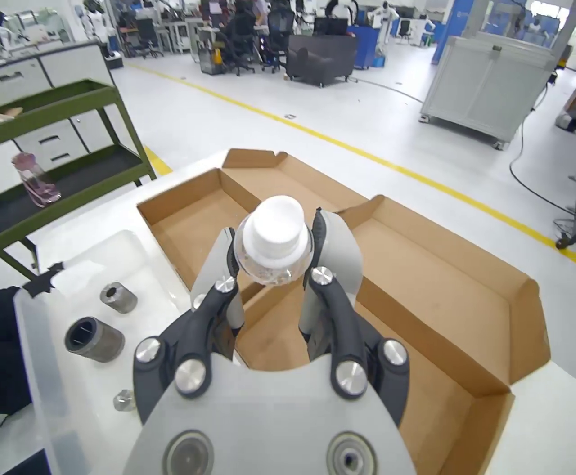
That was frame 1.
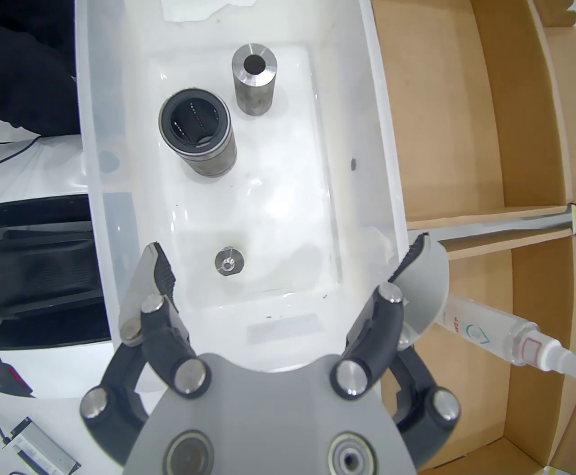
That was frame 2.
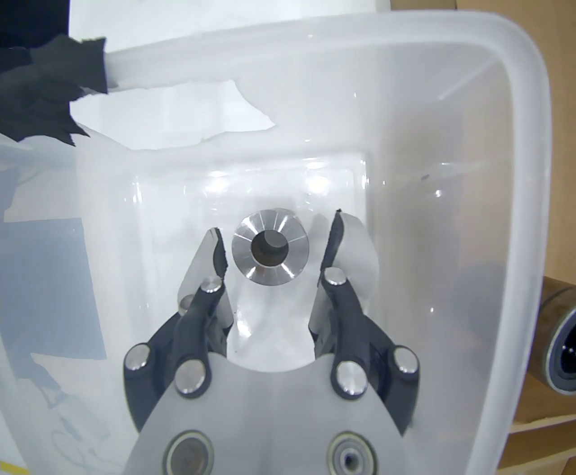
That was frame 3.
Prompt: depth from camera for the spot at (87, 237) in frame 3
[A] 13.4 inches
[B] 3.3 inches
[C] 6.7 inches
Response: [C] 6.7 inches

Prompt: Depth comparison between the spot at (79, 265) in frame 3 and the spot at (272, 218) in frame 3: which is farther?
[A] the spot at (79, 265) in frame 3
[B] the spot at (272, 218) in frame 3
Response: [A] the spot at (79, 265) in frame 3

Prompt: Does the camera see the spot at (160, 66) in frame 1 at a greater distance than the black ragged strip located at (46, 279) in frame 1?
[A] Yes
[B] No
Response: [A] Yes

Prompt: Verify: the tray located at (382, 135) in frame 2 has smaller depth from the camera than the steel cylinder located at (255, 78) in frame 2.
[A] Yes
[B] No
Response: [A] Yes

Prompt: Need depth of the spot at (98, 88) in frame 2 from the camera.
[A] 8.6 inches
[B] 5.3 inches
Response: [B] 5.3 inches

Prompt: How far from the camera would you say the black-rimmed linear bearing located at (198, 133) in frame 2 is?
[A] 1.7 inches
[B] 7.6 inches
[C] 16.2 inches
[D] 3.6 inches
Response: [B] 7.6 inches

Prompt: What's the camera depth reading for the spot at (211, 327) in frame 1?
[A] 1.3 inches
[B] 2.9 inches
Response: [B] 2.9 inches

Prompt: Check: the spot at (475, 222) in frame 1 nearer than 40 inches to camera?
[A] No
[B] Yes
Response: [A] No

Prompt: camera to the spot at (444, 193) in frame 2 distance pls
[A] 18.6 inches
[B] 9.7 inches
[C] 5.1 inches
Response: [B] 9.7 inches

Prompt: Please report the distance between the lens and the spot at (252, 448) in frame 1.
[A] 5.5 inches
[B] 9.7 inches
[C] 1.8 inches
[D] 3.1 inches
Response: [C] 1.8 inches

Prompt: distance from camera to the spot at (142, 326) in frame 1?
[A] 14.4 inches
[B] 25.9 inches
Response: [A] 14.4 inches

